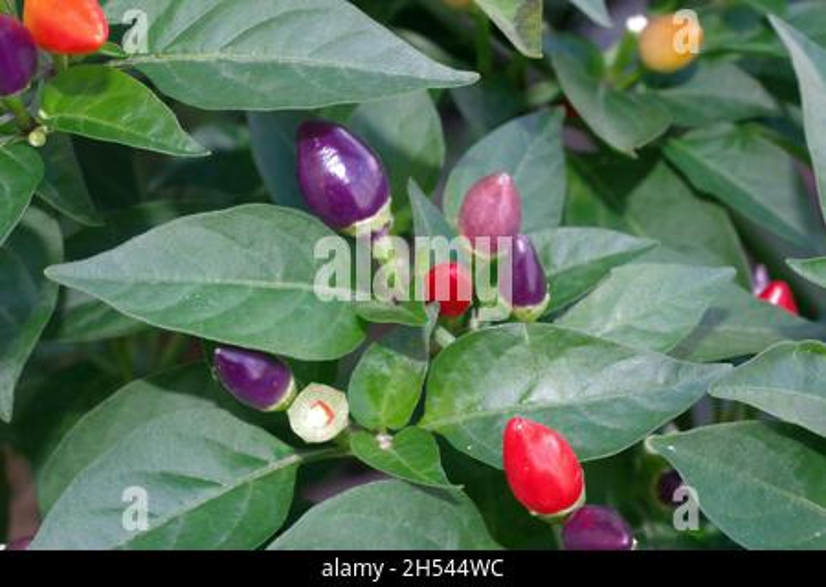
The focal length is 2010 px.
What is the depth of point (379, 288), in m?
0.35
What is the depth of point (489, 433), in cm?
34.0
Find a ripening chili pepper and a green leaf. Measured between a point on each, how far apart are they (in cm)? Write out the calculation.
Ripening chili pepper: pixel (342, 178), depth ≈ 34.7 cm
Green leaf: pixel (228, 281), depth ≈ 33.1 cm
Difference in the image plane ≈ 2.5 cm
Depth difference = 34.7 − 33.1 = 1.6 cm
Distance = √(difference in the image plane² + depth difference²) = √(2.5² + 1.6²) = 3.0 cm
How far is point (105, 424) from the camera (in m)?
0.37
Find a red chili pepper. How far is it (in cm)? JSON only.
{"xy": [542, 468], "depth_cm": 32.1}
